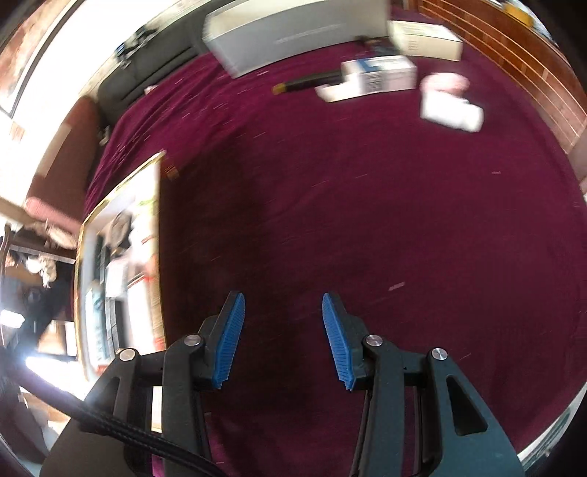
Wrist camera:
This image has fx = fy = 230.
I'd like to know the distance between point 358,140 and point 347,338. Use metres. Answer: 0.186 metres
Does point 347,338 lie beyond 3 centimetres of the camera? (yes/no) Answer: yes
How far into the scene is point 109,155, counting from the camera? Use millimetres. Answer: 416 millimetres
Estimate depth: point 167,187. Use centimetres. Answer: 24.5 centimetres
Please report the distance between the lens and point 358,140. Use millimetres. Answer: 196 millimetres
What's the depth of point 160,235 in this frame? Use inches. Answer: 8.4 inches
